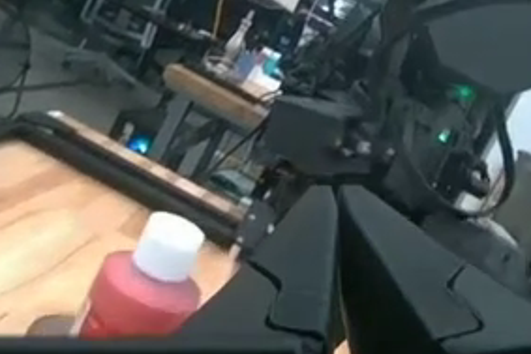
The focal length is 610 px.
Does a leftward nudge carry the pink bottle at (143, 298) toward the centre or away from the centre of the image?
away from the centre

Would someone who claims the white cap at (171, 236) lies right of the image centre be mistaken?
yes

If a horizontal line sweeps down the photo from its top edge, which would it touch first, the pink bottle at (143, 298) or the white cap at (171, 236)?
the white cap

